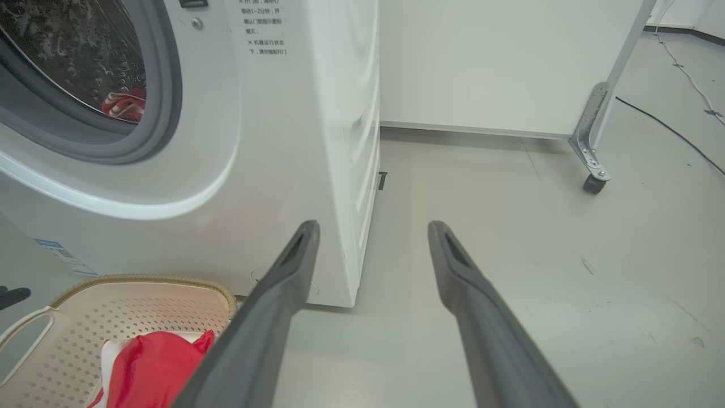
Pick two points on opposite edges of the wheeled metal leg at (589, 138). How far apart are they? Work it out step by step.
Real size ≈ 24.0 cm
Edge pixels: (589, 98), (590, 192)
Size in pixels = √((590 − 589)² + (192 − 98)²) = 94 px
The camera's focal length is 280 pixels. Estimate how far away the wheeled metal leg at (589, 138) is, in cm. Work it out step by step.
Depth = focal length × real size / size in pixels = 280 × 24.0 / 94 = 71.5 cm
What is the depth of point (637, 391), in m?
0.373
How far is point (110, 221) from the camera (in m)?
0.372
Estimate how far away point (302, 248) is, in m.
0.085
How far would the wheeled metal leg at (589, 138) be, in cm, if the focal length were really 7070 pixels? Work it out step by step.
Depth = focal length × real size / size in pixels = 7070 × 24.0 / 94 = 1805.1 cm
